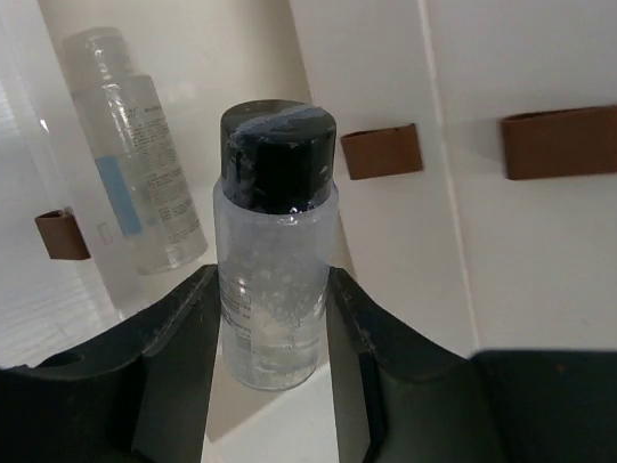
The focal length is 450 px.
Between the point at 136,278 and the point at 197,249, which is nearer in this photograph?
the point at 136,278

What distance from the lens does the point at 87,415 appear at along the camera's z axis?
0.052 metres

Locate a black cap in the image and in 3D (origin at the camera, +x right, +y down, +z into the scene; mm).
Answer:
(277,161), at (-7, -16, 102)

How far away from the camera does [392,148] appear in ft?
0.636

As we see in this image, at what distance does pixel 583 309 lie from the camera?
16.8 cm

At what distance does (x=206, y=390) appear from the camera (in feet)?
0.399

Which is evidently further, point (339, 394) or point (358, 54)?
point (358, 54)

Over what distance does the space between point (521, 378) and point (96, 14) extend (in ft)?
0.849

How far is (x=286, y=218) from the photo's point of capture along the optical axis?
110mm

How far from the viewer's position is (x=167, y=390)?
0.083 m

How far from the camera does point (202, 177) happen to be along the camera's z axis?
0.886 ft

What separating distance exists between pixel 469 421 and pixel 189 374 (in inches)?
2.98

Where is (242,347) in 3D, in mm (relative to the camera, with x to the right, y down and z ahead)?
(-21, 36, 137)

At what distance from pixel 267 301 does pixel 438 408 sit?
0.083 metres

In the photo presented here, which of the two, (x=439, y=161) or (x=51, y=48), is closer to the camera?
(x=51, y=48)

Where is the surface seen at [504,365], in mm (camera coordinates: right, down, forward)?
(15, 10, 34)

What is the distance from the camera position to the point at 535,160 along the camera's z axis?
0.147 metres

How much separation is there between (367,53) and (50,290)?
0.197 m
